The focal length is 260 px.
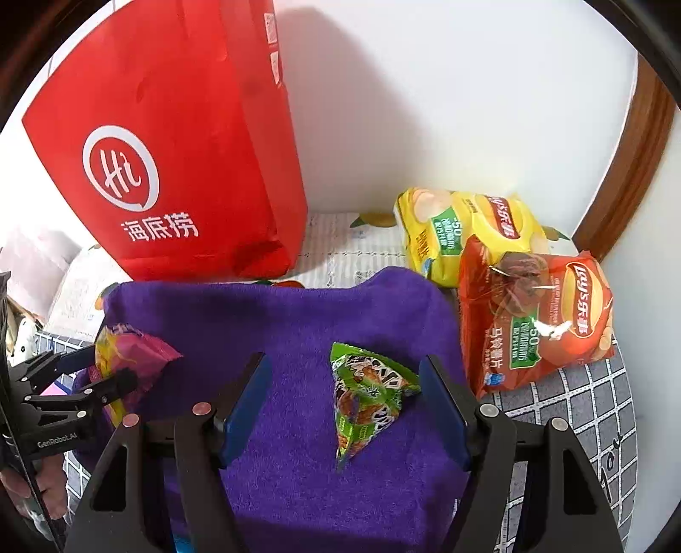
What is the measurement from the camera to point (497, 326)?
161mm

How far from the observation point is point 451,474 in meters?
0.118

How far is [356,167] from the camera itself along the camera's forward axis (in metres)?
0.271

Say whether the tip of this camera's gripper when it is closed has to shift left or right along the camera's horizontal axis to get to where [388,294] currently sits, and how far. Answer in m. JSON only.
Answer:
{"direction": "right", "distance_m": 0.031}

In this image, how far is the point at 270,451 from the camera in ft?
0.523

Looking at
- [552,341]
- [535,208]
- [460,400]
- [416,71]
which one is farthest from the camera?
[535,208]

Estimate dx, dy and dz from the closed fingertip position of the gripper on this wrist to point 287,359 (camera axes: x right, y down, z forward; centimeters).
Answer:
(-4.7, 1.9, 6.9)

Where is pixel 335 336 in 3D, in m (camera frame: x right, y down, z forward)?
(-0.008, 0.037, 0.200)

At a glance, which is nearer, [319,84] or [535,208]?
[319,84]

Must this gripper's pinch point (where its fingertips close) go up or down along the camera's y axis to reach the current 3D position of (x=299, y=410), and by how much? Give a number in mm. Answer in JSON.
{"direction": "down", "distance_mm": 54}

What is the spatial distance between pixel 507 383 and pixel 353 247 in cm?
19.7

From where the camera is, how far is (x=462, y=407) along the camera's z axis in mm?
72

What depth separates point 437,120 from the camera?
0.720 feet

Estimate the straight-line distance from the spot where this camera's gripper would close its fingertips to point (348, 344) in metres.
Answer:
0.068

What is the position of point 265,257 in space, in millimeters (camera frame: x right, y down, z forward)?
(-70, -27, 218)

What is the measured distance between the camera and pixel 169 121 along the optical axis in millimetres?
103

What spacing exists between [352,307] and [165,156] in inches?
6.82

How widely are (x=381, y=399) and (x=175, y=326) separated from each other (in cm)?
19.7

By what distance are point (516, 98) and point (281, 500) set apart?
1.400 feet

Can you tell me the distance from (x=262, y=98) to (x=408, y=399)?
23.0 cm

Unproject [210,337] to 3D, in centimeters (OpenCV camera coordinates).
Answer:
(-12.0, 4.3, 20.8)

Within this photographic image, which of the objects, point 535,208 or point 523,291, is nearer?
point 523,291

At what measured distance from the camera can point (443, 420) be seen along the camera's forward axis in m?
0.079

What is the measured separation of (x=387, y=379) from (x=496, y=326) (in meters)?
0.084

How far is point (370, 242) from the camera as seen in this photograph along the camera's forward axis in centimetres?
27.8

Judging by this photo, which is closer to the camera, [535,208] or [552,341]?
[552,341]

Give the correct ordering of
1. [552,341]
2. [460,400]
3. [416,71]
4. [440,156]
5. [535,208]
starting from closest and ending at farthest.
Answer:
[460,400], [552,341], [416,71], [440,156], [535,208]
